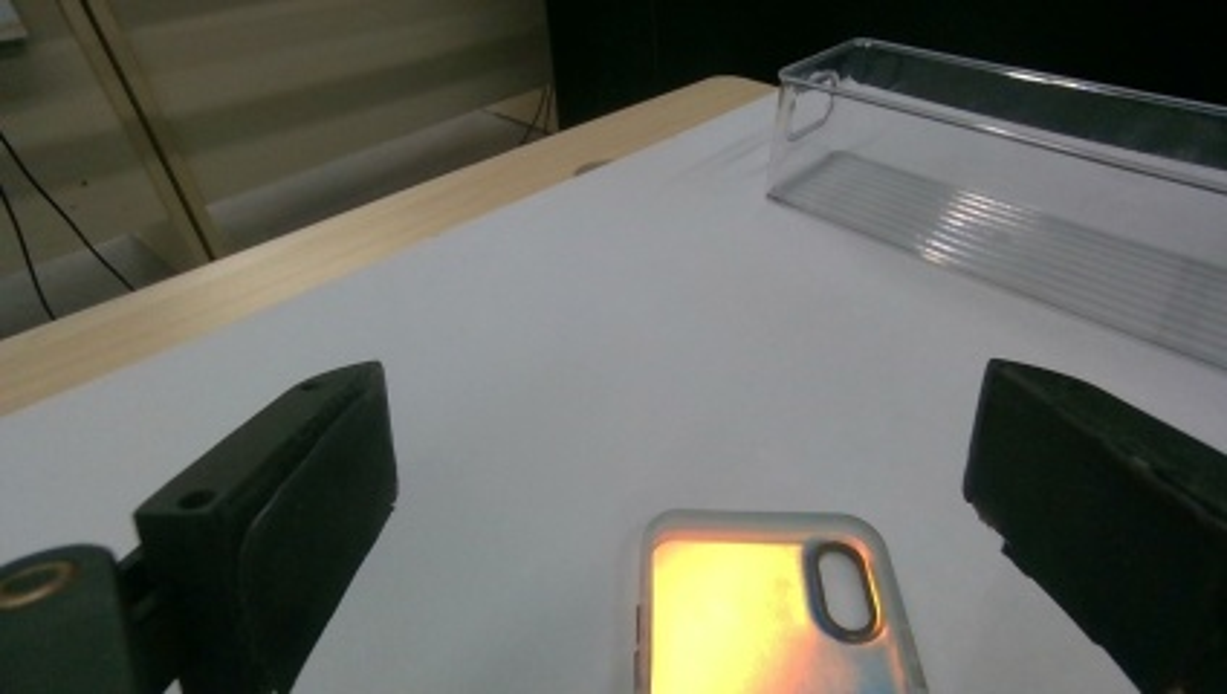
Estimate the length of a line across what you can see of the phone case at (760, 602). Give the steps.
True span ≈ 7.8 cm
Edges: (640, 602), (901, 602)
Span in the image = 901 − 640 = 261 px
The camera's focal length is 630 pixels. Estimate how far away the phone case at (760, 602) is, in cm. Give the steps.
Depth = focal length × true span ÷ span in the image = 630 × 7.8 ÷ 261 = 18.8 cm
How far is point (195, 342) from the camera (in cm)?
27.4
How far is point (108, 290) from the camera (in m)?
1.380
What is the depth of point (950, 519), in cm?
20.9
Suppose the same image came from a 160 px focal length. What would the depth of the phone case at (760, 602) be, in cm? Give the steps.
Depth = focal length × true span ÷ span in the image = 160 × 7.8 ÷ 261 = 4.8 cm
